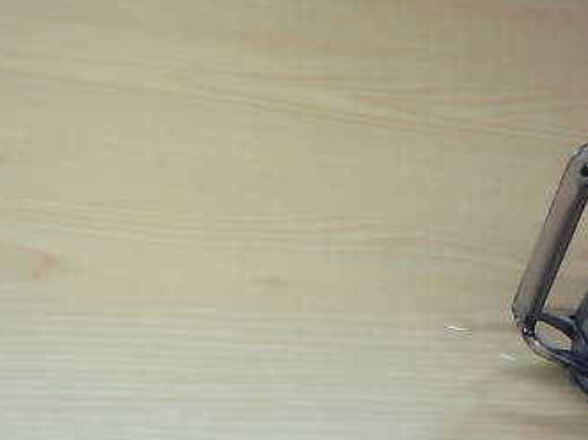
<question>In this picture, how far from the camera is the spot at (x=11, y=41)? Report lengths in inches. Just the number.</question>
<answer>19.1</answer>
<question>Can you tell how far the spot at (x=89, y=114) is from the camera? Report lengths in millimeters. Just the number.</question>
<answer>429</answer>
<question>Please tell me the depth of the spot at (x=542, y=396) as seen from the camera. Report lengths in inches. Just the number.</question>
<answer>12.4</answer>
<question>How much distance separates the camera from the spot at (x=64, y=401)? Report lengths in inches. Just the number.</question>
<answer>10.4</answer>
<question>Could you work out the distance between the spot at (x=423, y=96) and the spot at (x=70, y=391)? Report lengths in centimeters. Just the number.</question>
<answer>33.0</answer>
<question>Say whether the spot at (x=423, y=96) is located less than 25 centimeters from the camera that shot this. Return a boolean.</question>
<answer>false</answer>
